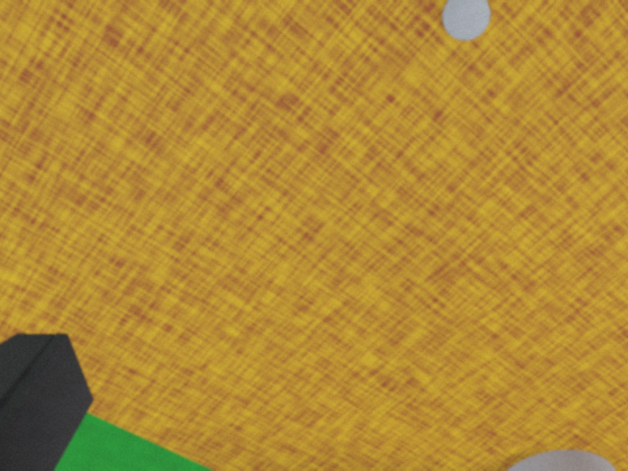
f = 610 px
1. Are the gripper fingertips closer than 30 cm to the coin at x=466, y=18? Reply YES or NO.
YES.
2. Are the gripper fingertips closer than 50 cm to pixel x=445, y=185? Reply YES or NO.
YES.
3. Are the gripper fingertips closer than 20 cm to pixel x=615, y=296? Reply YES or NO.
NO.
